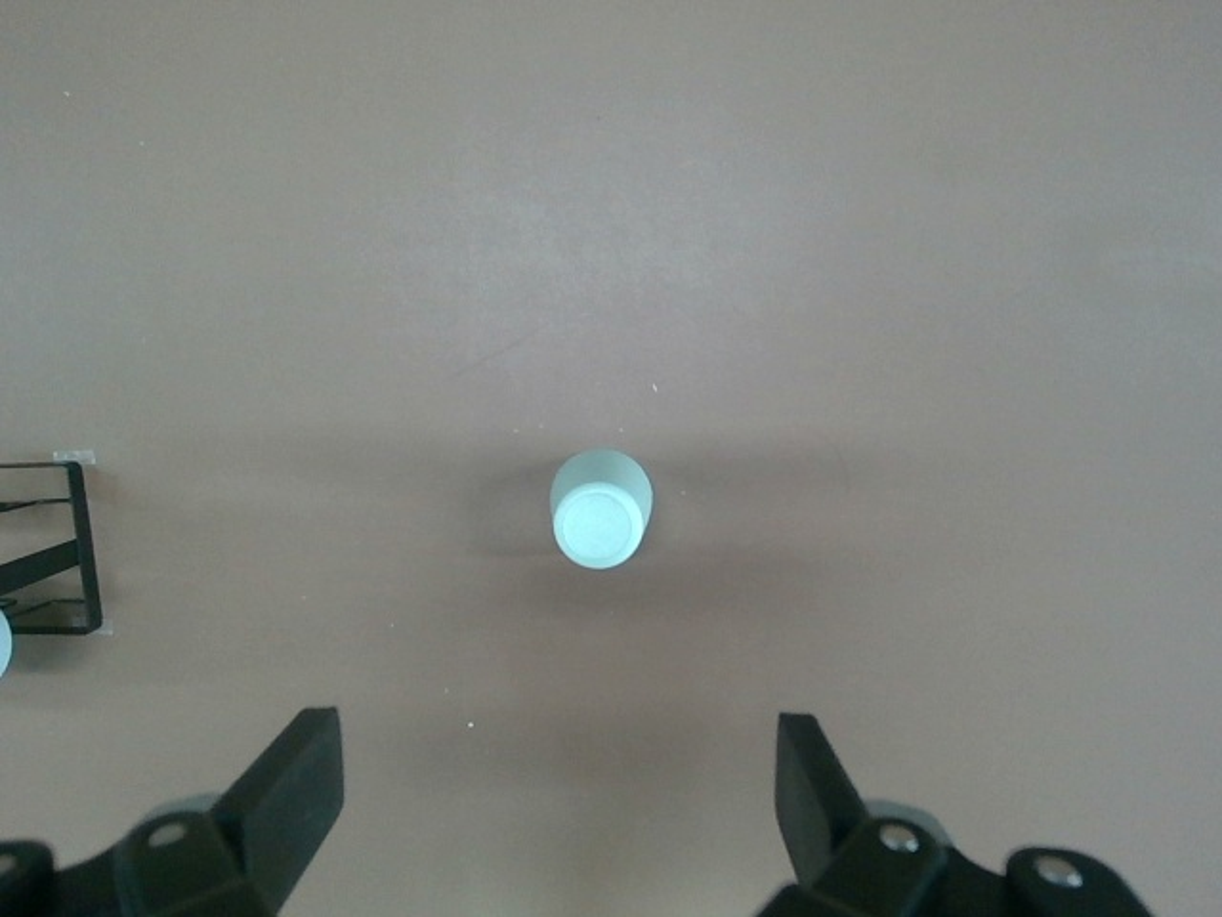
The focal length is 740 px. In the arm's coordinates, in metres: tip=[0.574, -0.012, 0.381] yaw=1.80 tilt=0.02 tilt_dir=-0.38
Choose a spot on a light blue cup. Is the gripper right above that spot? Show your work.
Light blue cup: pixel (600, 488)
Going straight down, the gripper lands at: (599, 493)
Offset right in the picture ≈ 0.001 m
Offset up in the picture ≈ 0.003 m
Picture right, in the arm's axes = (cos(yaw), sin(yaw)) = (cos(1.80), sin(1.80)) = (-0.227, 0.974)
Picture up, in the arm's axes = (-sin(yaw), cos(yaw)) = (-0.974, -0.227)
Move = offset right · picture right + offset up · picture up = 0.001 · (-0.227, 0.974) + 0.003 · (-0.974, -0.227) = (-0.003, 0.000) m
Target = tip + move = (0.574, -0.012) + (-0.003, 0.000) = (0.571, -0.012) m
Length of the move = √((-0.003)² + 0.000²) = 0.003 m
Lined up (within 0.02 m)? 0.003 < 0.02, so yes
